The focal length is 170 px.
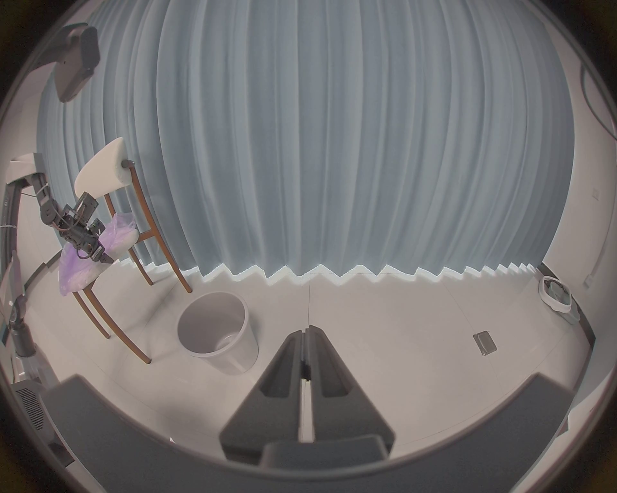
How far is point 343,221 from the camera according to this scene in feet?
2.249

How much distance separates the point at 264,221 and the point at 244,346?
485mm

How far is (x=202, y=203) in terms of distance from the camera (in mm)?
712

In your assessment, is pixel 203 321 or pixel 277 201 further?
pixel 277 201

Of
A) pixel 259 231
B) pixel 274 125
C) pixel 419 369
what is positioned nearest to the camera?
pixel 419 369

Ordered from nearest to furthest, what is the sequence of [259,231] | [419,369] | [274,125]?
[419,369] → [274,125] → [259,231]

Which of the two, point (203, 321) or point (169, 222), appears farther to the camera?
point (169, 222)

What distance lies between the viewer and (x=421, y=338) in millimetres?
517

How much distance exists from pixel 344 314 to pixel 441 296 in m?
0.502

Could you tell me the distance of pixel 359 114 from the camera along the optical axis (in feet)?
1.456

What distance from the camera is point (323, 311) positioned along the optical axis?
0.680m

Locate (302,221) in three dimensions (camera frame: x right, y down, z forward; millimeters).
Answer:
(-18, -111, 691)

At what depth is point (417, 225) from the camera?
675 mm

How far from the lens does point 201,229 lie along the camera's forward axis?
750 millimetres

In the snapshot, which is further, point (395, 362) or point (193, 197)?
point (193, 197)

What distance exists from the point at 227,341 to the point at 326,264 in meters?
0.593

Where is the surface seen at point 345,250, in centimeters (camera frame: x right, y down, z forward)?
(17.7, 1.3, 75.3)

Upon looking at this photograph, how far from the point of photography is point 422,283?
0.748m

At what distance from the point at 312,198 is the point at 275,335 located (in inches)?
22.55

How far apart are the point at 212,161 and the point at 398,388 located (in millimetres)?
1060

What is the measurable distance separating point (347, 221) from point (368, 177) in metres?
0.193

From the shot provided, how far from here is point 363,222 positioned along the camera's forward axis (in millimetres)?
709

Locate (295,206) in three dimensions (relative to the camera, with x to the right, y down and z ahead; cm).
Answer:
(-4.7, -16.3, 65.2)
